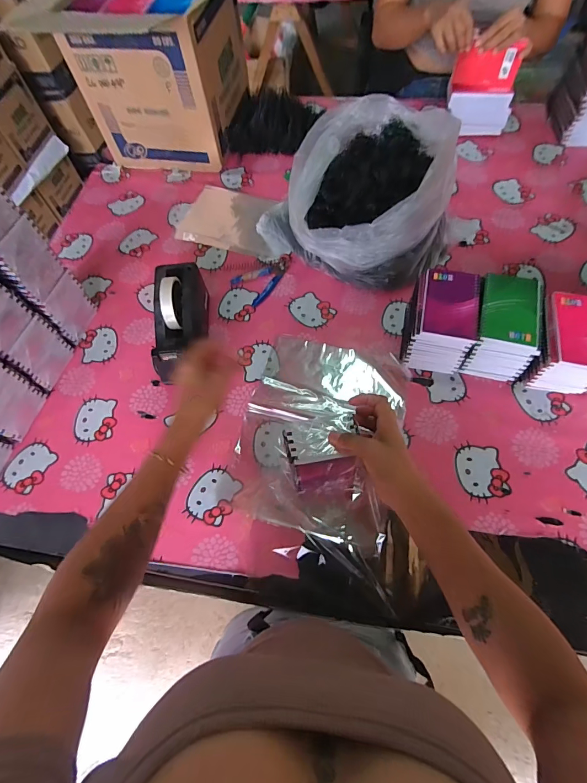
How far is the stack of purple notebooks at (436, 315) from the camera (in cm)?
61.7
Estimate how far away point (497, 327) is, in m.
0.568
